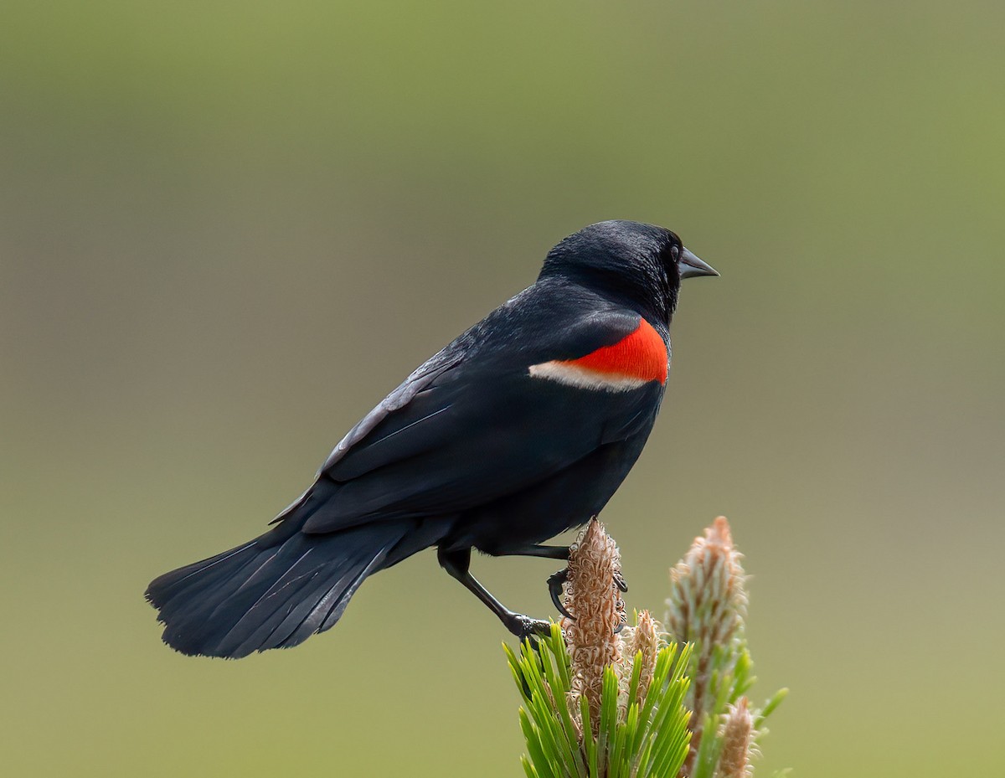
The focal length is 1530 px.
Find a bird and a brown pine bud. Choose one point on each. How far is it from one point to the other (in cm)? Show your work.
Bird: pixel (463, 453), depth ≈ 50.5 cm
Brown pine bud: pixel (592, 615), depth ≈ 41.0 cm
Difference across the image ≈ 5.4 cm
Depth difference = 50.5 - 41.0 = 9.5 cm
Straight-line distance = √(difference across the image² + depth difference²) = √(5.4² + 9.5²) = 10.9 cm
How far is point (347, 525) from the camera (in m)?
0.487
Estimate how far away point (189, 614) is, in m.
0.448
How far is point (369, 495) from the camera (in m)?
0.494
